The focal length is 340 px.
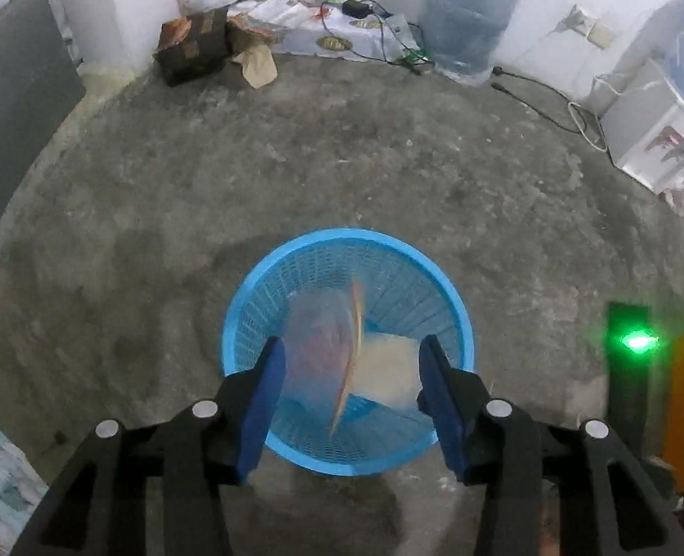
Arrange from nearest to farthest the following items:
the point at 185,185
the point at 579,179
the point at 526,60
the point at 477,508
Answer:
1. the point at 477,508
2. the point at 185,185
3. the point at 579,179
4. the point at 526,60

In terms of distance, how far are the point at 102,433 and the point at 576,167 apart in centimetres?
107.5

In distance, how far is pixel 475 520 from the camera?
45.4 centimetres

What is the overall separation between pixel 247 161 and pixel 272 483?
1.907 ft

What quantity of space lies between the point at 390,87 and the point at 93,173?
0.752 meters

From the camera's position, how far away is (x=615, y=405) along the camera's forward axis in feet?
1.747

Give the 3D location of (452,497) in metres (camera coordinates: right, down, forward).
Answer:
(0.180, 0.372, 0.467)

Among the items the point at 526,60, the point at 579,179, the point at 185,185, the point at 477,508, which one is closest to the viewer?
the point at 477,508

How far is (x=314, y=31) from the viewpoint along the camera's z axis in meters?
0.708

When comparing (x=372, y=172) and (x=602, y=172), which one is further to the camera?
(x=602, y=172)

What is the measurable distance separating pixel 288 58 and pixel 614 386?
1.142 metres

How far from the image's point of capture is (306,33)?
71.3 centimetres

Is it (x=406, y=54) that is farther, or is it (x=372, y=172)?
(x=406, y=54)

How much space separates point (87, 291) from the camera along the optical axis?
50.2 cm

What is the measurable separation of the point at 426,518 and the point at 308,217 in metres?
0.567

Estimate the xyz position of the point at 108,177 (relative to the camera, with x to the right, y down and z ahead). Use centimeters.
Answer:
(-50.7, -20.9, 58.9)

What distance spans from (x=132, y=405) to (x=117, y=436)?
1.654ft

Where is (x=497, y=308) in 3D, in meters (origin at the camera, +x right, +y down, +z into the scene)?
(0.285, 0.059, 0.584)

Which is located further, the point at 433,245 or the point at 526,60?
the point at 526,60

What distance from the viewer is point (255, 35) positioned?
0.677 m

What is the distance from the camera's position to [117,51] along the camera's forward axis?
0.640 m

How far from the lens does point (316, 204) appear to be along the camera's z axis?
24.22 inches

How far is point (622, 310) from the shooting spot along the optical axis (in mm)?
619
